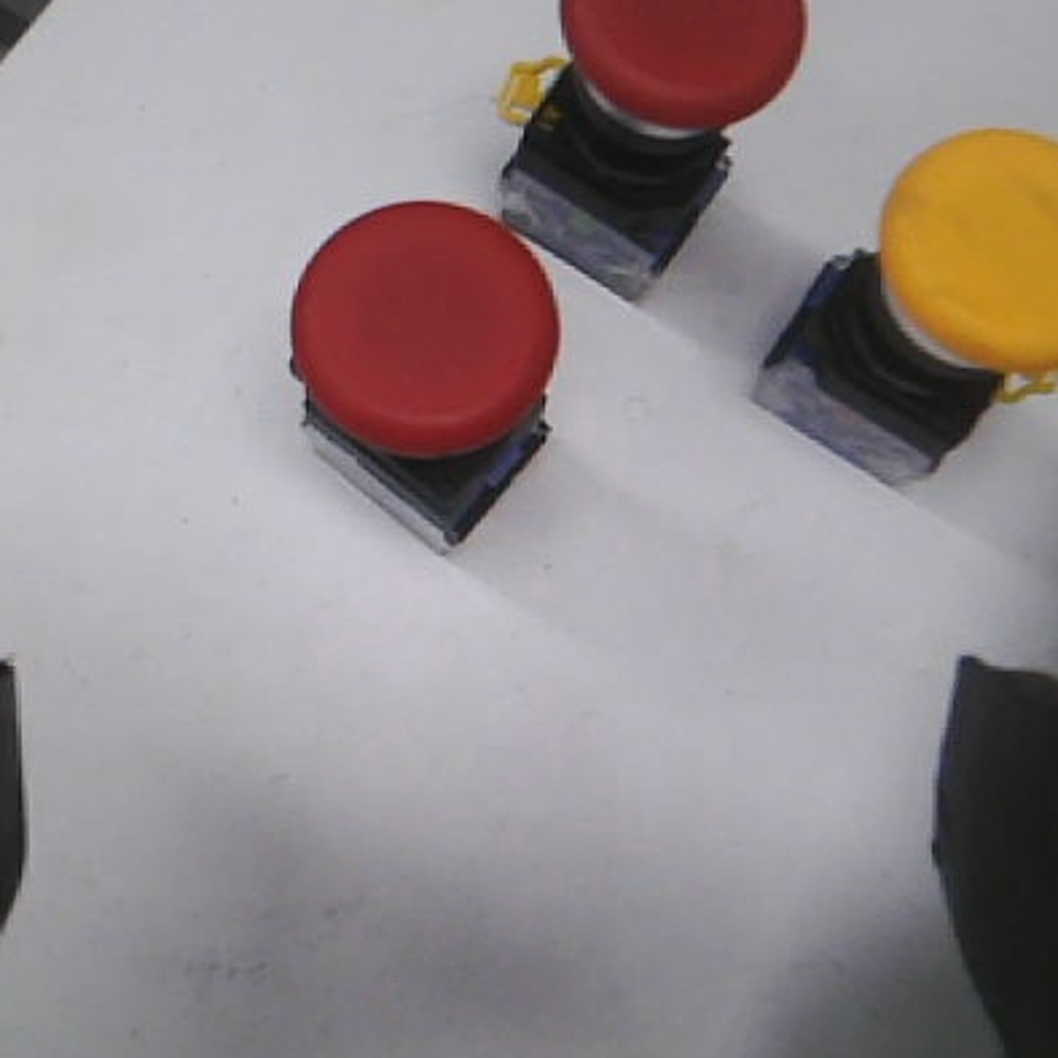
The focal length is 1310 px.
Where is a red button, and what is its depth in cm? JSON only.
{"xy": [425, 320], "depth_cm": 18.5}
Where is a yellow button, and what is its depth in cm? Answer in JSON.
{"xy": [1011, 240], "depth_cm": 19.4}
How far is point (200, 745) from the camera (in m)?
0.241
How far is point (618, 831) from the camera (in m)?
0.241
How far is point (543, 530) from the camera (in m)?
0.255
